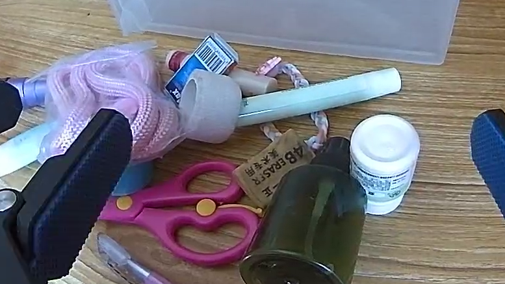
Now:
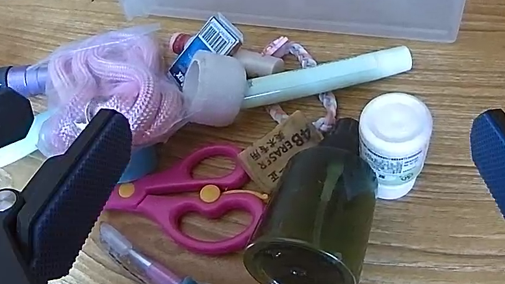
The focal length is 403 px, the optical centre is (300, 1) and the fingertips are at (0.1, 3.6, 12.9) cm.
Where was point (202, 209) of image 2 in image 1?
[198, 222]
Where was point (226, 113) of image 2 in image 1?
[222, 130]
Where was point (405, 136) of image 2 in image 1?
[394, 155]
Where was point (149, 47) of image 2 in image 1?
[146, 64]
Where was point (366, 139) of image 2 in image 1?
[356, 158]
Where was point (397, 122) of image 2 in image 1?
[386, 142]
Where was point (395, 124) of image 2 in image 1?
[384, 144]
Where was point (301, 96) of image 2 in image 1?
[293, 115]
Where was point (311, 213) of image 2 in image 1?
[304, 227]
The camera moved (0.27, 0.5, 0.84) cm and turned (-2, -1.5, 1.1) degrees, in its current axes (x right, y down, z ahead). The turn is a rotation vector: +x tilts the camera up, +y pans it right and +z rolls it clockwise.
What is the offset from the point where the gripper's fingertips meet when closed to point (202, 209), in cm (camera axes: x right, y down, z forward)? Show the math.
Same point in image 1: (198, 222)
Lens distortion: too large to triangulate
Estimated depth ≈ 16.6 cm
Right of the camera ≈ -4.6 cm
Down from the camera ≈ 9.7 cm
Offset = (right, down, depth) − fingertips = (-4.6, 9.7, 16.6) − (0.1, 3.6, 12.9) = (-4.7, 6.1, 3.7) cm
Between the fingers? no
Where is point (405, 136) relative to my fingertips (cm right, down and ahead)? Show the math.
Same point in image 1: (394, 155)
Lens distortion: too large to triangulate
Estimated depth ≈ 14.3 cm
Right of the camera ≈ 4.0 cm
Down from the camera ≈ 5.1 cm
Offset = (right, down, depth) − fingertips = (4.0, 5.1, 14.3) − (0.1, 3.6, 12.9) = (3.9, 1.5, 1.4) cm
Between the fingers? maybe
